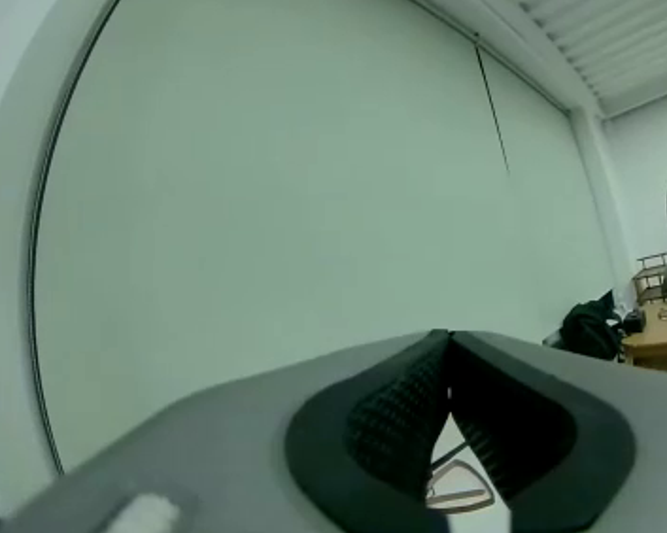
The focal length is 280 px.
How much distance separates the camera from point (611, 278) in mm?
1825

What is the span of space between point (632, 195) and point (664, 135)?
85.3 centimetres

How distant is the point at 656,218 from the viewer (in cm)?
169.0

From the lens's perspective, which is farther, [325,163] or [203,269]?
[325,163]

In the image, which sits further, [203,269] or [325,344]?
[325,344]

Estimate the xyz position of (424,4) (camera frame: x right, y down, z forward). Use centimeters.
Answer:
(36.0, -133.5, 102.6)

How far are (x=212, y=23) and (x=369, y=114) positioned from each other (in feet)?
1.82

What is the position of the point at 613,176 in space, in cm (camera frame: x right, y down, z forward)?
(276.3, -79.0, 183.6)

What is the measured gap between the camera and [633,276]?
5.526 ft

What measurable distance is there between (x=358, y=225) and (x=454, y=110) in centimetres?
76.5

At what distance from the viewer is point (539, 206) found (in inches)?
51.68

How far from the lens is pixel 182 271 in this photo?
0.63 m

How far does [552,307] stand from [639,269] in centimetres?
200.7

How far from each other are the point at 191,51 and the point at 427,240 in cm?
89.1

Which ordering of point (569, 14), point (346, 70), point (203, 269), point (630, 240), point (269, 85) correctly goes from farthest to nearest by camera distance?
point (630, 240), point (569, 14), point (346, 70), point (269, 85), point (203, 269)

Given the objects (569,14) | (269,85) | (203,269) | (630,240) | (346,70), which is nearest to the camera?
(203,269)

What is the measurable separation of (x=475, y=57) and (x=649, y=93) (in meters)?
2.65

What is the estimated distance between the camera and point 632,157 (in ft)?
6.04

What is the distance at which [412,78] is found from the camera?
0.96 m

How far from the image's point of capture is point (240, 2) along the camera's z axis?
2.220ft

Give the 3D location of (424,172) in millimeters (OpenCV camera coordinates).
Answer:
(310, -329, 936)

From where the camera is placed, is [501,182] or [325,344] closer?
[325,344]

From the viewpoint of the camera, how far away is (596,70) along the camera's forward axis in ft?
4.92
